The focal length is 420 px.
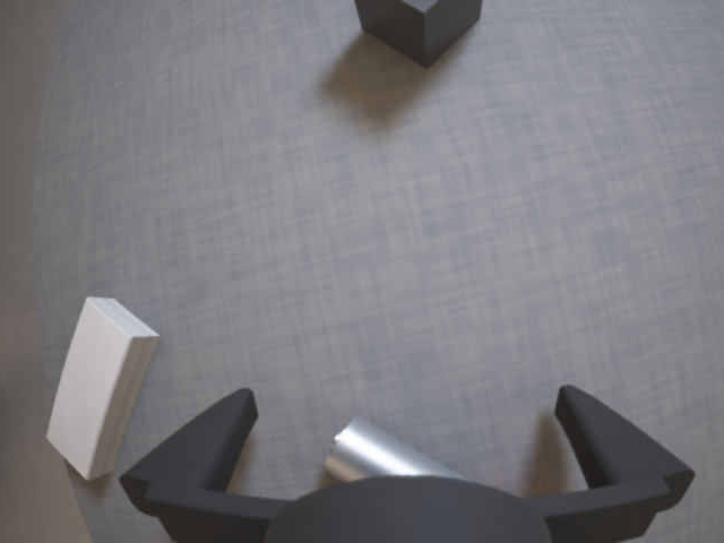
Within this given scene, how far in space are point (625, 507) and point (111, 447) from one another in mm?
182

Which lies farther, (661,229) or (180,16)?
(180,16)

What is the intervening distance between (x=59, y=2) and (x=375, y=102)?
25.8 centimetres

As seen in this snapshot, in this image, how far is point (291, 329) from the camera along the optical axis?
0.146 meters

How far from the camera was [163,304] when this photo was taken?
0.156 metres

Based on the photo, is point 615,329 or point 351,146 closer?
point 615,329

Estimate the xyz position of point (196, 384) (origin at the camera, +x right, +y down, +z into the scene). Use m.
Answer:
(-0.064, 0.043, 0.151)

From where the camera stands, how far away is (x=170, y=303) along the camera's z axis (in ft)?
0.511

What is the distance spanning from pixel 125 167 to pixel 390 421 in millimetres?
155

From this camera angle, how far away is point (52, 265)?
171mm

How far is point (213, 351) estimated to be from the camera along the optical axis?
151 millimetres

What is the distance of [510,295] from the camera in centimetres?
13.4

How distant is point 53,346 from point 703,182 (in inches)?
11.55

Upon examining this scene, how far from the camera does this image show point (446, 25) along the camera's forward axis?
13.1 cm

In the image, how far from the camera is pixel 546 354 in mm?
130

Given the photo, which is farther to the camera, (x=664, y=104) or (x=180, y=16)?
(x=180, y=16)

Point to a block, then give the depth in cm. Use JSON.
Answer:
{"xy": [100, 385], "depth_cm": 13.8}

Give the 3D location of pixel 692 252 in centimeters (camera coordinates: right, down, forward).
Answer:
(12.2, -0.7, 12.3)
